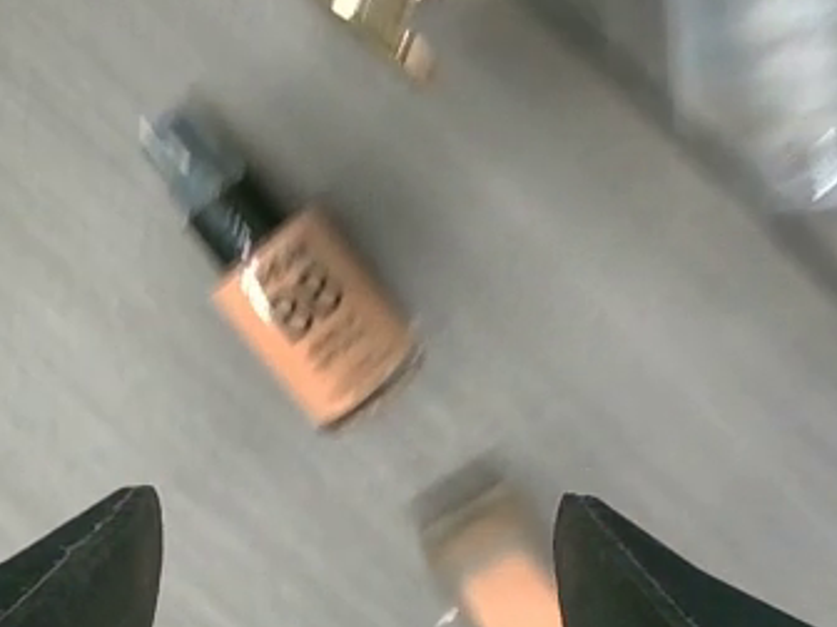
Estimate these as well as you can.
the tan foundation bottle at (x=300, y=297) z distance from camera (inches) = 9.8
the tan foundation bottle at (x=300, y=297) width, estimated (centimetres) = 3.7
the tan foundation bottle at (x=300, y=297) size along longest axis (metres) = 0.098
